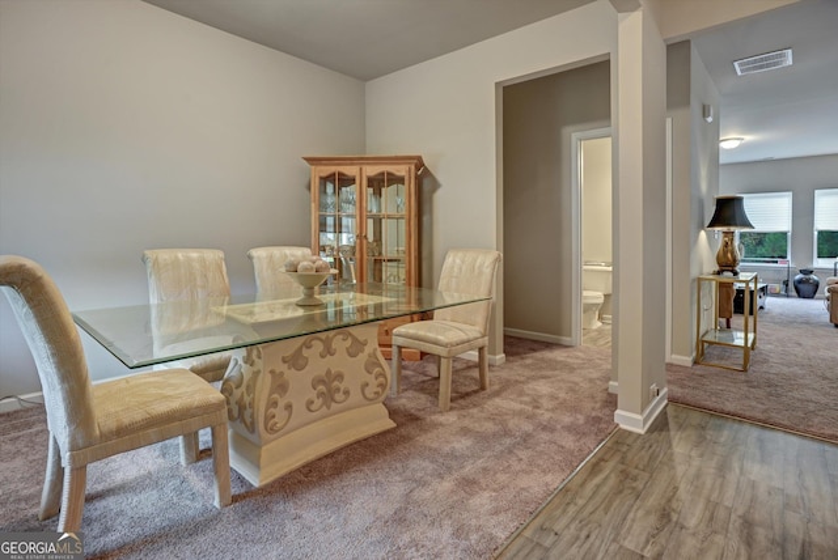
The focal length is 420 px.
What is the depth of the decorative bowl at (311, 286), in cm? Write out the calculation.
Endpoints: (286, 272), (336, 272)
Actual size ≈ 26.8 cm
Size in pixels = 336 - 286 = 50 px
Distance from the camera = focal length · actual size / size in pixels = 420 · 26.8 / 50 = 225.1 cm
